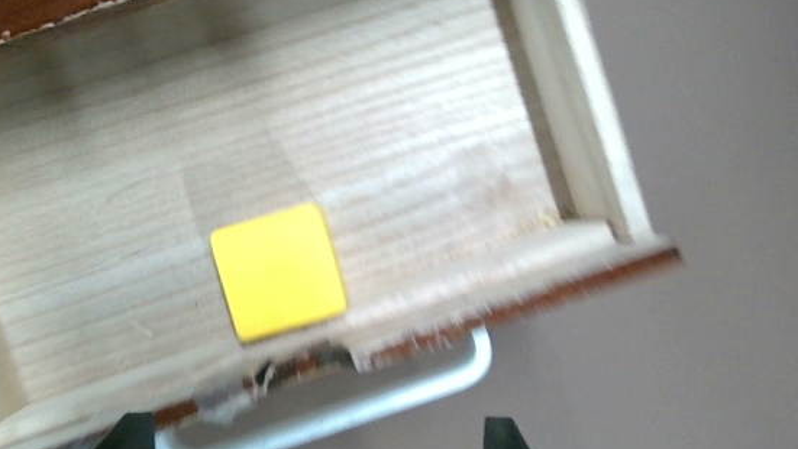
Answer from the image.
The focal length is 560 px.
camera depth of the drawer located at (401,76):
28.7 centimetres
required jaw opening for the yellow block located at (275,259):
5.0 centimetres
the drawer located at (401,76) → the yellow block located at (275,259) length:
11.8 centimetres
